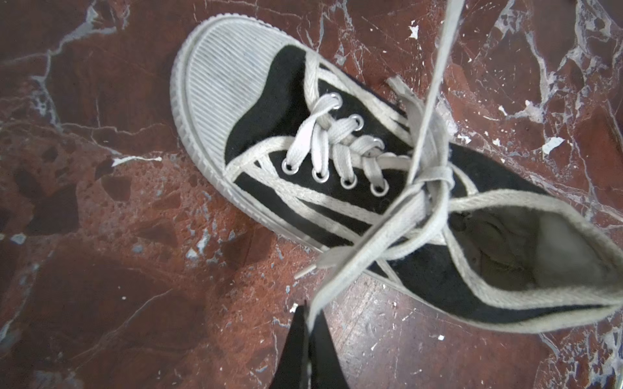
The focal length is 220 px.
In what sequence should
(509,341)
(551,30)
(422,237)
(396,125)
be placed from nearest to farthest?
(422,237) < (396,125) < (509,341) < (551,30)

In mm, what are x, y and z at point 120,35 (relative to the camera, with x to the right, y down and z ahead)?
(-119, -93, 137)

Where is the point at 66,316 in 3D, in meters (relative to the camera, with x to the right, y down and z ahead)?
(-0.137, 0.064, 0.122)

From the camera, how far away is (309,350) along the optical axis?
0.232ft

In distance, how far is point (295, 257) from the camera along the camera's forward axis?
5.82 inches

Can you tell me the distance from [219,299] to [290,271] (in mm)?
47

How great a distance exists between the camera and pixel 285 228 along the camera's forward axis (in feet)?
0.38

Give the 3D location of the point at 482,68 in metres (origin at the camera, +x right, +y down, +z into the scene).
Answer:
(0.149, -0.101, 0.189)

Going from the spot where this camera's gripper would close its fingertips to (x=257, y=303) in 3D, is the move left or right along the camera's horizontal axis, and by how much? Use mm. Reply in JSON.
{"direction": "left", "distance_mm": 34}

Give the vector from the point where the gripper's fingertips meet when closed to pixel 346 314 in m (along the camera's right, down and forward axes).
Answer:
(0.025, 0.028, 0.058)

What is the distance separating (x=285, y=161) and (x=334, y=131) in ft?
0.09

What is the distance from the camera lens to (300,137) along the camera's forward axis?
0.346ft

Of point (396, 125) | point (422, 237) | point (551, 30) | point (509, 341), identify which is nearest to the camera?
point (422, 237)

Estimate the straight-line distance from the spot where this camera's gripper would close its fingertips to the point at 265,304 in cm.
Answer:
5.8

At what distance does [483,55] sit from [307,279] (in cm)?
22.9

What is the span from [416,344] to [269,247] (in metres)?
0.13

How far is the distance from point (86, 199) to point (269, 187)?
0.11m

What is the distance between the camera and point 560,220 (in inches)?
4.16

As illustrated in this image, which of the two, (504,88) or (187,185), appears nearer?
(187,185)

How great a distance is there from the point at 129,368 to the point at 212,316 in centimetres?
5.0

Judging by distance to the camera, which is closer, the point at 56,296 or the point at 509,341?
the point at 56,296

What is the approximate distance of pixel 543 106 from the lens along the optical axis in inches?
7.82

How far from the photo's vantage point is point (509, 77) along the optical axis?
0.635 feet

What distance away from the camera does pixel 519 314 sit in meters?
0.10

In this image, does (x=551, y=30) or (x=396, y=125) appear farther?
(x=551, y=30)

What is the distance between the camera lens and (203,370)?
133 millimetres

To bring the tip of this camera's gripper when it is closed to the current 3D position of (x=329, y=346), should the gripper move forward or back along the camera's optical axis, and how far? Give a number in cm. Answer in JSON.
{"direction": "back", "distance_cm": 2.4}
